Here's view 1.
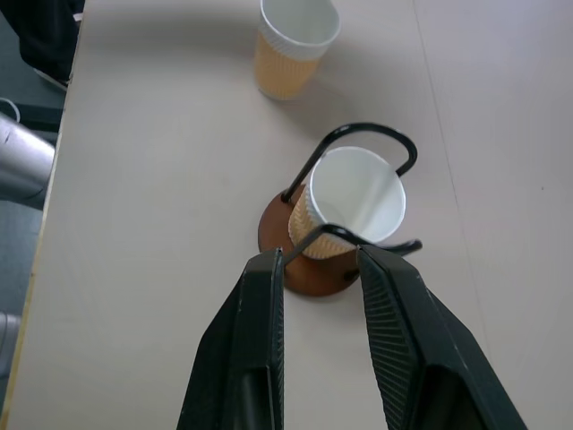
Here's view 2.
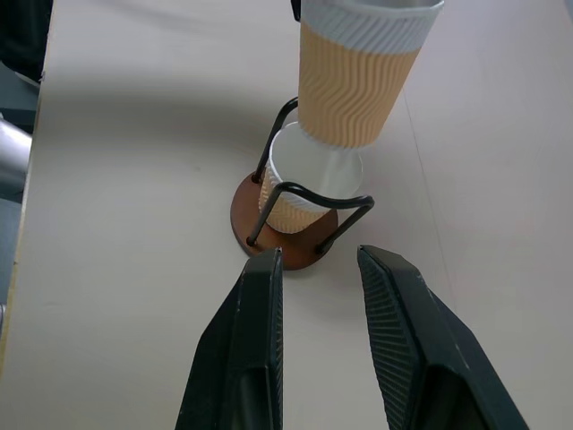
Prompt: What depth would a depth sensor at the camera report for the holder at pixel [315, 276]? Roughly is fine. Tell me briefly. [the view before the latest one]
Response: The camera is 319 mm from the holder at pixel [315, 276].

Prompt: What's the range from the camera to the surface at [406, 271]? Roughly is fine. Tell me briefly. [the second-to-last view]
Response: 78 mm.

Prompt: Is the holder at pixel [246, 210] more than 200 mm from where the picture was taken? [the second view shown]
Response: yes

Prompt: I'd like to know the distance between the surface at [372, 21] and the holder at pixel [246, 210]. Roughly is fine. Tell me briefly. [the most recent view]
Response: That's roughly 195 mm.

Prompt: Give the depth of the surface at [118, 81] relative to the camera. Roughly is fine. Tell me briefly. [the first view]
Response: Depth: 355 mm.

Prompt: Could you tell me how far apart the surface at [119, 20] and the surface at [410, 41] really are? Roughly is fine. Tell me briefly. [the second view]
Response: Looks like 343 mm.

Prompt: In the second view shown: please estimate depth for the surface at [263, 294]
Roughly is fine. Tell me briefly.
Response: Estimated at 73 mm.

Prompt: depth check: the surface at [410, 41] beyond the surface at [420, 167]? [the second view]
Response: no

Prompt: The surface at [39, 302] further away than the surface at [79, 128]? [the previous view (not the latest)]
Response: no

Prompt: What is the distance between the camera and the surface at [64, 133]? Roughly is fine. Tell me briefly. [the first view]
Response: 326 mm from the camera.

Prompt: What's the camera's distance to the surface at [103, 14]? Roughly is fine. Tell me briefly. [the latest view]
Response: I'd estimate 369 mm.

